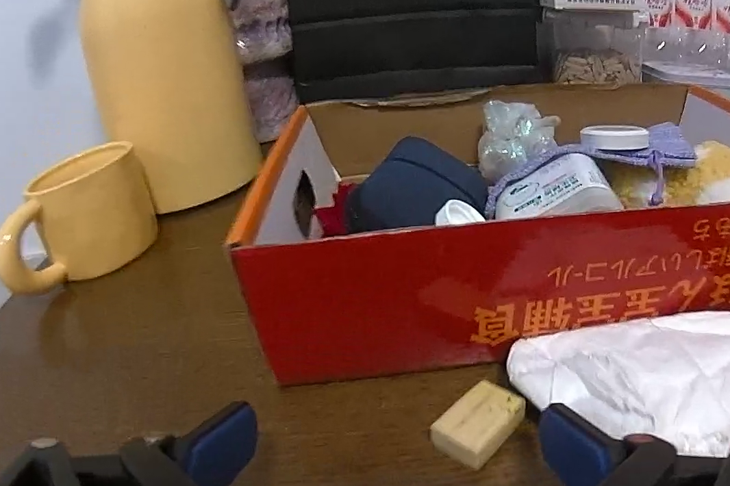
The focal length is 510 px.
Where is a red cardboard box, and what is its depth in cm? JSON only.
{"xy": [537, 289], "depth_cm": 19.2}
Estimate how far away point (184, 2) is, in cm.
33.0
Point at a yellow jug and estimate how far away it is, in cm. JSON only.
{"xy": [161, 70], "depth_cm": 34.3}
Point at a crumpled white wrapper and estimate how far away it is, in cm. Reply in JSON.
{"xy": [647, 378], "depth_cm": 17.0}
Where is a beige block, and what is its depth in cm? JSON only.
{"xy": [477, 426], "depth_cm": 17.6}
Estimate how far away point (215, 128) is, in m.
0.391
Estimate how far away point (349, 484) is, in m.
0.174
